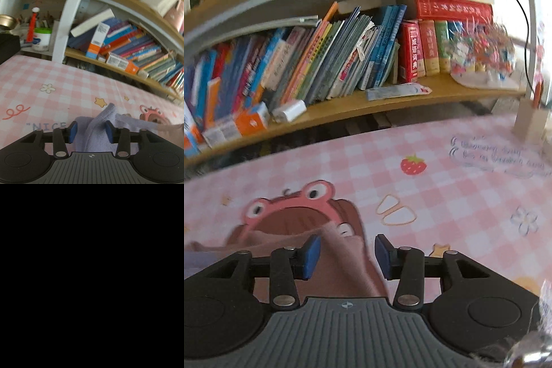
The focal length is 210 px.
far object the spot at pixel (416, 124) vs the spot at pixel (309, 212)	The spot at pixel (416, 124).
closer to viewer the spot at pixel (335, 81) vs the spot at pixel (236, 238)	The spot at pixel (236, 238).
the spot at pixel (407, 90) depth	37.7 cm.
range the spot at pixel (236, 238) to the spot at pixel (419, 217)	23.7 cm.
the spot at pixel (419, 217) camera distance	23.5 cm.
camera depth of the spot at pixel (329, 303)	5.4 cm.
